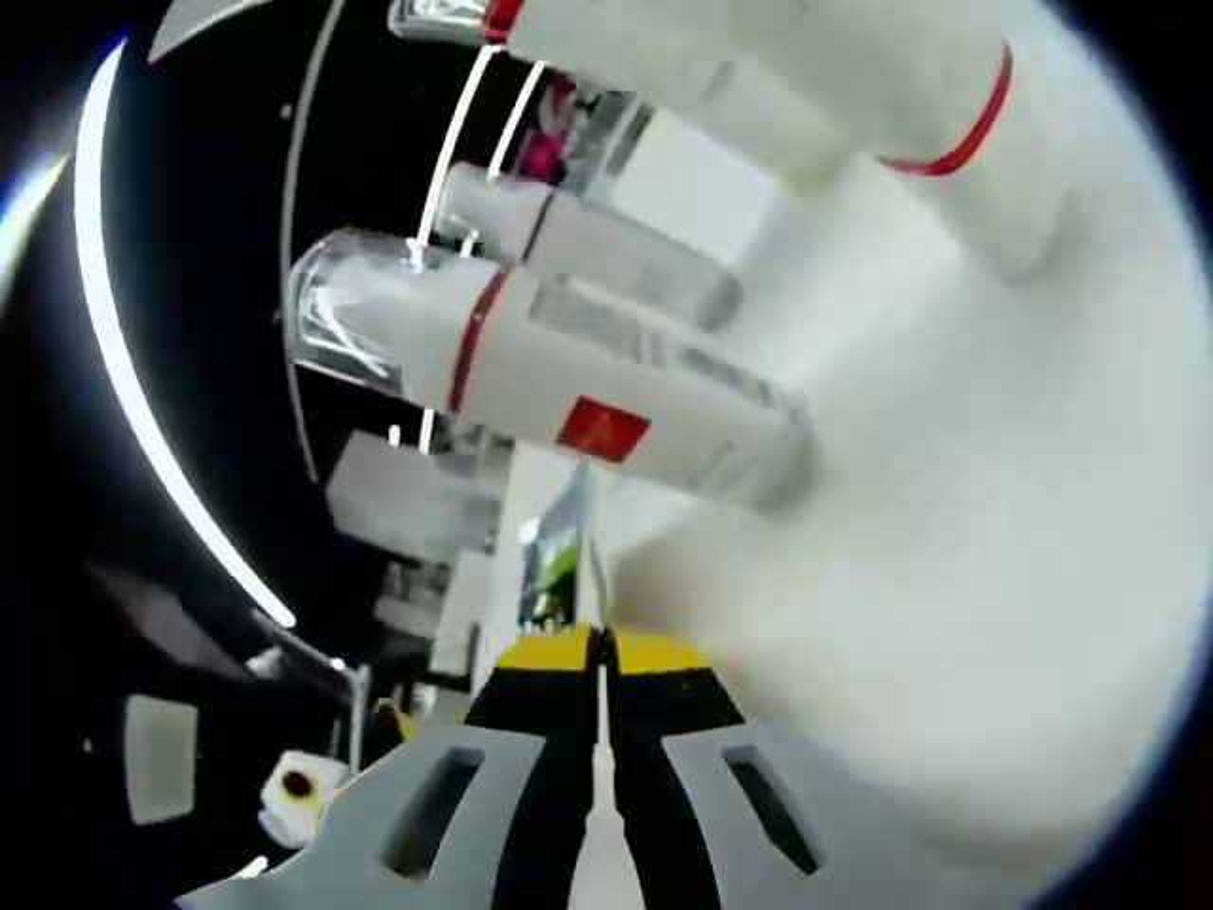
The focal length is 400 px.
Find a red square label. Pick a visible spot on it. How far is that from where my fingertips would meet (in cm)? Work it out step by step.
Where the fingertips would meet: at (637, 617), depth ≈ 12.8 cm
Red square label: at (603, 431), depth ≈ 8.0 cm
Forward = object depth - fingertip depth = 8.0 - 12.8 = -4.8 cm
Right of the fingertips ≈ -1.1 cm
Down from the fingertips ≈ -6.0 cm
Total distance = sqrt(forward^2 + right^2 + down^2) = sqrt((-4.8)^2 + (-1.1)^2 + (-6.0)^2) = 7.8 cm
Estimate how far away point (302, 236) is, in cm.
211.5
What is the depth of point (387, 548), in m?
3.916
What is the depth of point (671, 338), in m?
0.088
